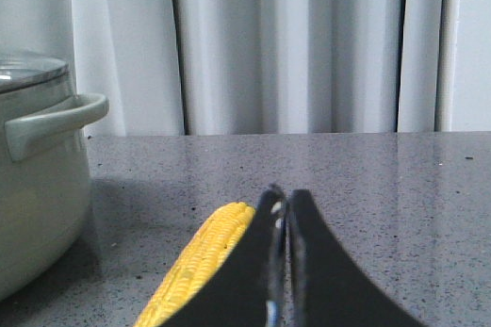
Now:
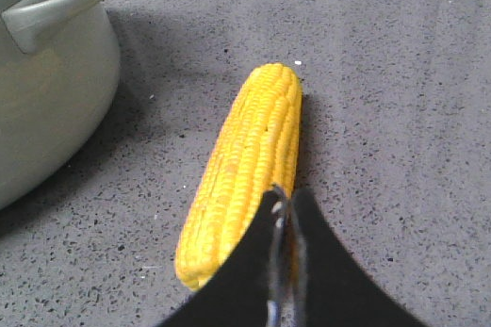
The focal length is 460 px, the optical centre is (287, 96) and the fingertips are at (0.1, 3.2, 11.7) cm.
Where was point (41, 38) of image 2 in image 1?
[33, 148]
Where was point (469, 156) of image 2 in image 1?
[425, 295]
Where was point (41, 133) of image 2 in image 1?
[3, 246]
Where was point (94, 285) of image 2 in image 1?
out of view
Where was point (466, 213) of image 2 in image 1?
out of view
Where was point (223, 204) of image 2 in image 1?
[175, 303]
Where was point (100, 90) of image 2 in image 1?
[67, 221]
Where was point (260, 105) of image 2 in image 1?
[222, 228]
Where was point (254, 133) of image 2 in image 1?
[213, 248]
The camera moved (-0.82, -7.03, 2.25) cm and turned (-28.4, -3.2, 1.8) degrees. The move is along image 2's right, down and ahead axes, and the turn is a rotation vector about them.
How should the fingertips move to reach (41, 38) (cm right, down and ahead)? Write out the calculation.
Match in image 1: (33, 148)
Lens distortion: small
Without the rotation = (33, 148) rotated by (28.4, 3.2, -1.8) degrees = (49, -79)
Shift in y = -79 - 38 = -117 px
Pixels from centre = -79 - 96 = -175 px
Depth = (focal length * move down - pixels from centre * move ahead) / shift = (460 * (-7.03) - (-175) * 2.25) / (-117) = (-3233.8 - (-393.75)) / (-117) = -2840.05 / (-117) = 24.3 cm
Right of the camera ≈ -12.8 cm
Down from the camera ≈ -3.1 cm
From the fingertips = (right, down, depth) - fingertips = (-12.8, -3.1, 24.3) - (0.1, 3.2, 11.7) = (-12.9, -6.3, 12.6) cm
Between the fingers? no
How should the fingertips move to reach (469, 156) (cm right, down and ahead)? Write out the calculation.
Match in image 1: (425, 295)
Lens distortion: small
Without the rotation = (425, 295) rotated by (28.4, 3.2, -1.8) degrees = (444, 52)
Shift in y = 52 - 156 = -104 px
Pixels from centre = 52 - 96 = -44 px
Depth = (focal length * move down - pixels from centre * move ahead) / shift = (460 * (-7.03) - (-44) * 2.25) / (-104) = (-3233.8 - (-99)) / (-104) = -3134.8 / (-104) = 30.1 cm
Right of the camera = (x - centre x) * depth / focal length = (469 - 287) * 30.1 / 460 = 11.9 cm
Down from the camera = (y - centre y) * depth / focal length = (156 - 96) * 30.1 / 460 = 3.9 cm
From the fingertips = (right, down, depth) - fingertips = (11.9, 3.9, 30.1) - (0.1, 3.2, 11.7) = (11.8, 0.7, 18.4) cm
Between the fingers? no
